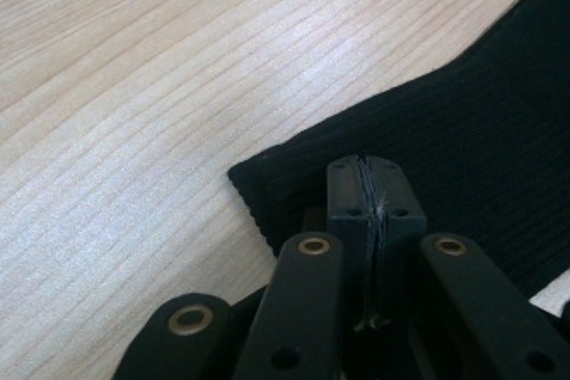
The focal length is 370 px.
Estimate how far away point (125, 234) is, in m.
0.106
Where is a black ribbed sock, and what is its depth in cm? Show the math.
Position in the image: (533, 137)
Edges: (450, 64), (569, 265)
Size in pixels = sqrt((569 - 450)^2 + (265 - 64)^2) = 234 px
Real size: about 7.4 cm
Depth = focal length * real size / size in pixels = 370 * 7.4 / 234 = 11.7 cm
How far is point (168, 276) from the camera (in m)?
0.103
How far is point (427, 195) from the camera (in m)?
0.103
